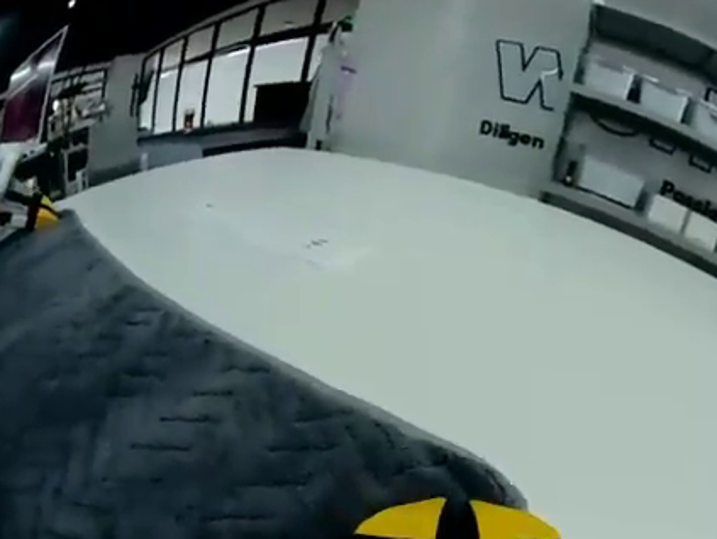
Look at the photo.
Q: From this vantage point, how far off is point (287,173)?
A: About 0.673 m
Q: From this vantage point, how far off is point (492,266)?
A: About 0.323 m
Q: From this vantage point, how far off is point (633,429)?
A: About 0.135 m
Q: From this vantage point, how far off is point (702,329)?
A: About 0.256 m
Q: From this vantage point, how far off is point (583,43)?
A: About 1.705 m
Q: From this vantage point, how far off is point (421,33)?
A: About 2.229 m
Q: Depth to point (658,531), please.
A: About 0.078 m
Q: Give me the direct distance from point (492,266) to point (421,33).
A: About 2.614 m
